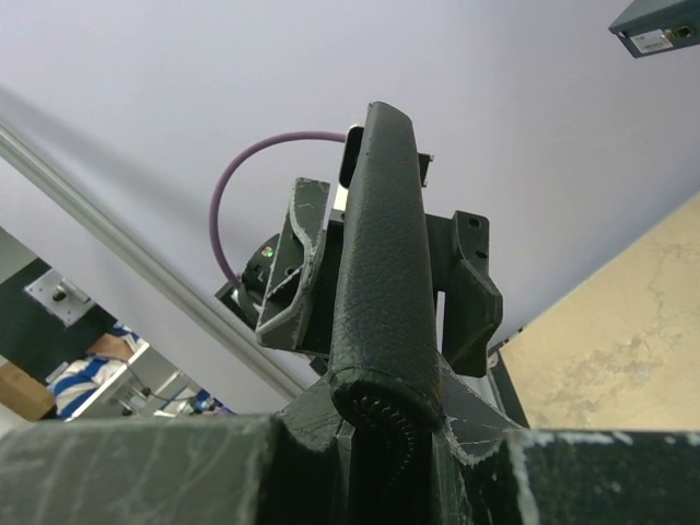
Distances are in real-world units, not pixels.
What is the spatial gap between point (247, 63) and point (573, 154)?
0.500 metres

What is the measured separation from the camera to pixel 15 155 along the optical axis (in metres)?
0.754

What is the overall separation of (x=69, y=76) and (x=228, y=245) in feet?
1.060

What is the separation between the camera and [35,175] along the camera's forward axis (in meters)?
0.759

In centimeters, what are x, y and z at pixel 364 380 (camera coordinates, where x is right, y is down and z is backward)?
(0.2, 1.7, -7.0)

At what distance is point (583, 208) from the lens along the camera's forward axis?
0.722m

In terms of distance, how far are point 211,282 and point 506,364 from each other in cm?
49.8

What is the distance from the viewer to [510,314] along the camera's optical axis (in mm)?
794

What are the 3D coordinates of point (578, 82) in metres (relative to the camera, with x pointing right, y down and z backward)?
(0.333, -0.263, -0.662)

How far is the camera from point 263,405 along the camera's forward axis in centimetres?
107.1

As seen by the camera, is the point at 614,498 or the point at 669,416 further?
the point at 669,416

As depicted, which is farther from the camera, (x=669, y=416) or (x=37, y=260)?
(x=37, y=260)

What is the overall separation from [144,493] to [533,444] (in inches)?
1.01

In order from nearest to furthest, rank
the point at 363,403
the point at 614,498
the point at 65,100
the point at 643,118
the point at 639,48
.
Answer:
the point at 614,498 → the point at 363,403 → the point at 639,48 → the point at 643,118 → the point at 65,100

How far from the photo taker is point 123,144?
2.476 feet

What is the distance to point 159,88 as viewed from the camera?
0.719 meters

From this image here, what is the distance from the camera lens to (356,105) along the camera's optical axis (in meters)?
0.702
